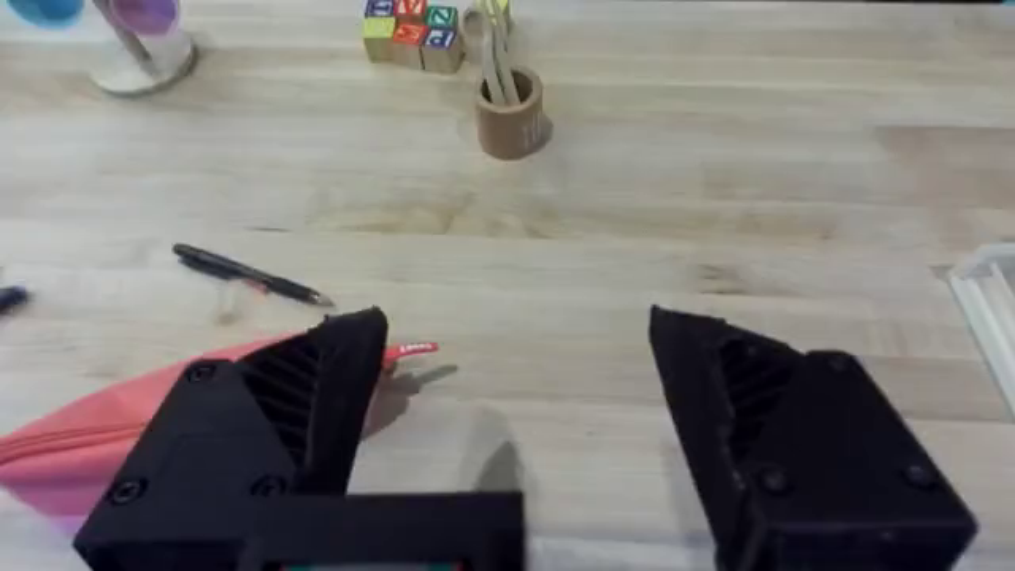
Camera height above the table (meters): 0.399
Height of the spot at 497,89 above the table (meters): 0.055
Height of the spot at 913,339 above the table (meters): 0.000
